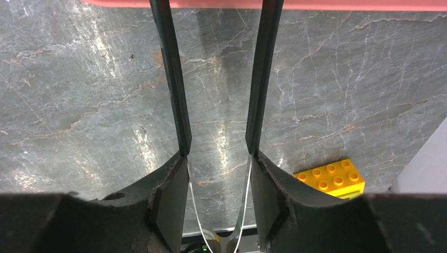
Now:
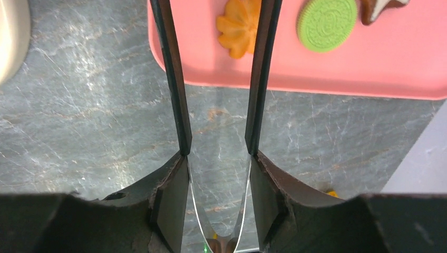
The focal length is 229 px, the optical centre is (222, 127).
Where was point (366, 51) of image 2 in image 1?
out of view
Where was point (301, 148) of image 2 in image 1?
[298, 104]
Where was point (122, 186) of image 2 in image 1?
[77, 160]
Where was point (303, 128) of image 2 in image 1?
[298, 73]
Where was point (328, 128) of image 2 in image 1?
[336, 72]
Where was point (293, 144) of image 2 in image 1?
[286, 97]
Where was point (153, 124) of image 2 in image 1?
[83, 77]
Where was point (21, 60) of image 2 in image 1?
out of view
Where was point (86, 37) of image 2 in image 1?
out of view
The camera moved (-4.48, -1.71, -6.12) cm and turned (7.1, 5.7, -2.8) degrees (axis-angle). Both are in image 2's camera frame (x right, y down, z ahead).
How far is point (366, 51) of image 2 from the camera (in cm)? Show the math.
Match in image 1: out of view, so can't triangulate
Depth by eye ≈ 19.6 cm
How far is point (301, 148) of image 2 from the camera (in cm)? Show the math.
Match in image 1: (298, 104)
Lens distortion: small
Without the rotation = (298, 104) rotated by (-7.1, -5.7, 2.8) degrees = (274, 136)
Shift in x = 274 - 301 = -27 px
Pixels from centre = 274 - 222 = 52 px
Depth = (focal length × move right - pixels from centre × move ahead) / shift = (229 × (-4.48) - 52 × (-6.12)) / (-27) = (-1025.92 - (-318.24)) / (-27) = -707.68 / (-27) = 26.2 cm
